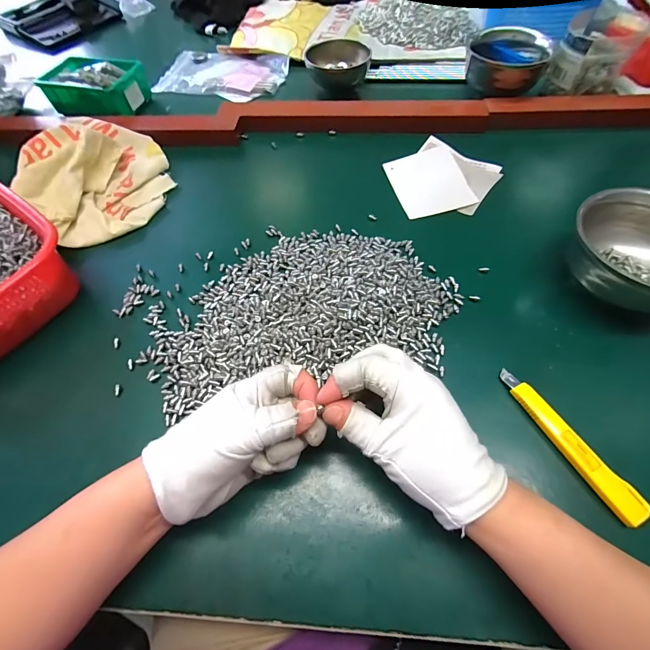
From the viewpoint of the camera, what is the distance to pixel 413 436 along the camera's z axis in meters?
0.20

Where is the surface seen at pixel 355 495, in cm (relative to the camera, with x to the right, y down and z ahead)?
(2.4, 13.0, 25.2)

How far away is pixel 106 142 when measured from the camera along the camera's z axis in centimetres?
44.5

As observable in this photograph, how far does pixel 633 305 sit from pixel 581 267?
55 millimetres

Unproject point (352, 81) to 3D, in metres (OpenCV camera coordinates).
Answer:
(0.046, -0.412, 0.556)

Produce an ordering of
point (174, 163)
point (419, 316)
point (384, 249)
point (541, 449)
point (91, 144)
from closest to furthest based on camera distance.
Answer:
1. point (541, 449)
2. point (419, 316)
3. point (384, 249)
4. point (91, 144)
5. point (174, 163)

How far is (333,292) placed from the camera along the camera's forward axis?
33.7 centimetres

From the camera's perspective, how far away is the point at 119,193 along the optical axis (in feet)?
1.44

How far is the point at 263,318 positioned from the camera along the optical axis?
1.067ft

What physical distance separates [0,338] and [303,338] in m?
0.28

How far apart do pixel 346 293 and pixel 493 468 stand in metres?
0.20

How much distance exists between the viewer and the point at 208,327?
0.33 m

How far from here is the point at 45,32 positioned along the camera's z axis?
73.3cm

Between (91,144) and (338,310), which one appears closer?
(338,310)

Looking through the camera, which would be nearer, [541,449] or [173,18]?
[541,449]

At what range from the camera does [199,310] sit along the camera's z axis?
1.130 feet

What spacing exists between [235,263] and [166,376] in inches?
5.72

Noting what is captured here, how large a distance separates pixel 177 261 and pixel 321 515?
30.5 centimetres

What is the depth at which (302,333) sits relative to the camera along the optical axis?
1.022 feet

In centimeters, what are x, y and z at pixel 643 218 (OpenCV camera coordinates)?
(28.2, -9.5, 29.0)

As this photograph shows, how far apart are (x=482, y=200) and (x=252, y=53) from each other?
1.795 feet

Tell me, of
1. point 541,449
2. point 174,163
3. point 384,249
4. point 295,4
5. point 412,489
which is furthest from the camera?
point 295,4

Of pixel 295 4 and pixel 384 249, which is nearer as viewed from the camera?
pixel 384 249
